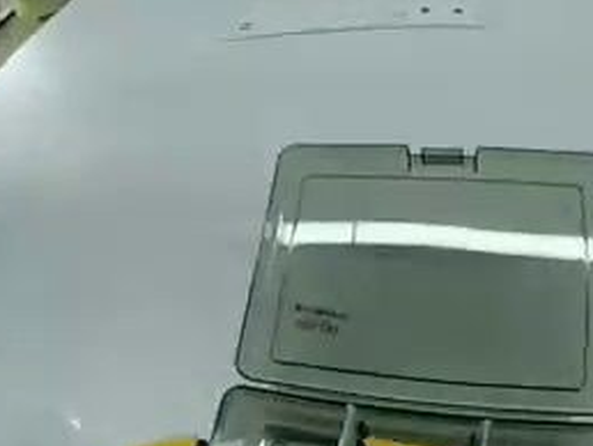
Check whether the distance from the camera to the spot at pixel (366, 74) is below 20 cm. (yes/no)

no

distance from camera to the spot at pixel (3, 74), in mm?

That's 671 mm.

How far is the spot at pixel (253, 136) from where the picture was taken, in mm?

Depth: 383 mm.

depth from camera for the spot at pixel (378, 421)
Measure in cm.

Its depth is about 17.9 cm.

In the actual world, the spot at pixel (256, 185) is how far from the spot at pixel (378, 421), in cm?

Approximately 20.7 cm.

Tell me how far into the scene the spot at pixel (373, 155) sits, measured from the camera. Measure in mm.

Roughly 234 mm.

